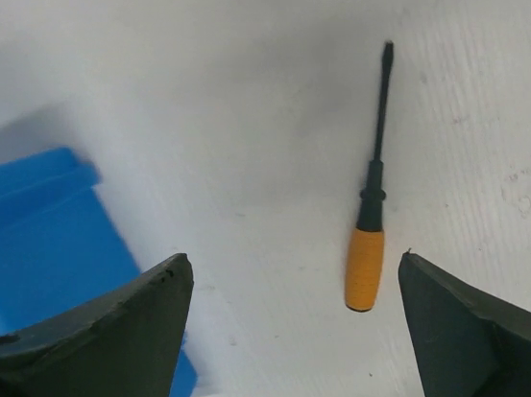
Quick check: fingertips to the screwdriver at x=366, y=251, along the approach axis, how far? About 60 millimetres
Where does the screwdriver sit laterally compared with the fingertips? Right by 41 millimetres
